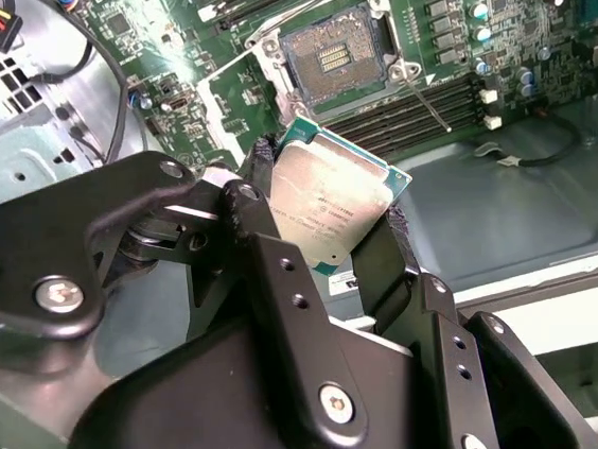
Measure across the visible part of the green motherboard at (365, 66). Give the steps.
True span ~ 31.3 cm
Edges: (122, 66), (597, 66)
Span in the image = 597 - 122 = 475 px
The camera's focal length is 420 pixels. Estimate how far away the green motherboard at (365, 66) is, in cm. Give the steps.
Depth = focal length * true span / span in the image = 420 * 31.3 / 475 = 27.7 cm
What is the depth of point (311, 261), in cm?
16.1
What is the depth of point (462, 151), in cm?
30.7
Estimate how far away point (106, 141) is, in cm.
33.2
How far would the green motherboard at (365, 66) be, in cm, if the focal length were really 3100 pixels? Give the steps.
Depth = focal length * true span / span in the image = 3100 * 31.3 / 475 = 204.3 cm
